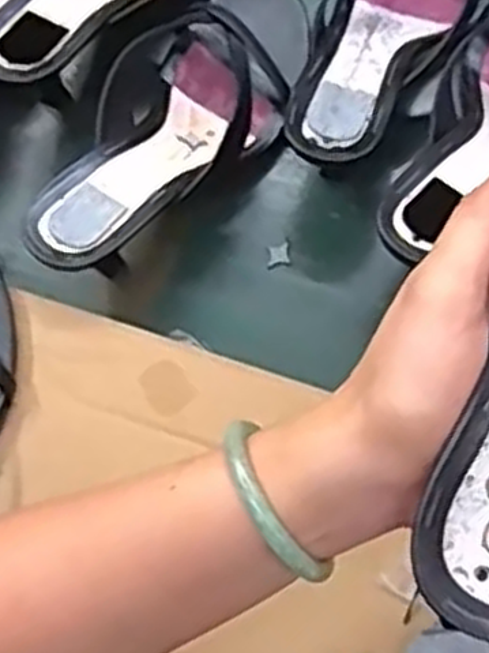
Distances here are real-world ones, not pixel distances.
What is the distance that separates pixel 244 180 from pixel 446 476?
0.333 meters

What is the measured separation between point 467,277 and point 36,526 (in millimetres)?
172

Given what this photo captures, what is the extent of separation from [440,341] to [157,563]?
0.392 feet

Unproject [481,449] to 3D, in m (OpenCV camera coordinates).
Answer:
(0.072, 0.037, 0.304)

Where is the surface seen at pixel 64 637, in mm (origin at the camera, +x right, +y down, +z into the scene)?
(-61, 105, 343)

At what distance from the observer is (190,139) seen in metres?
0.586

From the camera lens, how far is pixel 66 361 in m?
0.533

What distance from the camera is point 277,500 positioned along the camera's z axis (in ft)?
1.049

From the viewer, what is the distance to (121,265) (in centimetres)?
58.9

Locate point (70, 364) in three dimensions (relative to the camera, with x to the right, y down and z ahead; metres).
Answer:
(-0.092, 0.020, 0.533)

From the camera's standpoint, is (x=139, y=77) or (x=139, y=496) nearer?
(x=139, y=496)

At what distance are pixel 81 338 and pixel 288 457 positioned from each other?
0.798ft

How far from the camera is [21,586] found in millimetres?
341

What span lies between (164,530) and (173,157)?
0.948 feet

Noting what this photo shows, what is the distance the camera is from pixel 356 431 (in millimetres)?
306

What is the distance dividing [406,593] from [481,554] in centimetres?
18.1

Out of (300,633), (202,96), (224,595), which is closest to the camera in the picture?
(224,595)

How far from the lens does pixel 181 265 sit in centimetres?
58.6

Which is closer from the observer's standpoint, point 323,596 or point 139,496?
point 139,496

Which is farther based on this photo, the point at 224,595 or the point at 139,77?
the point at 139,77

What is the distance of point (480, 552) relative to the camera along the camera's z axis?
0.998 ft

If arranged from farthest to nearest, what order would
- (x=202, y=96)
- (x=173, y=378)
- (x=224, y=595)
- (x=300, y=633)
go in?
(x=202, y=96) → (x=173, y=378) → (x=300, y=633) → (x=224, y=595)

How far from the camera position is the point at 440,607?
29.8cm
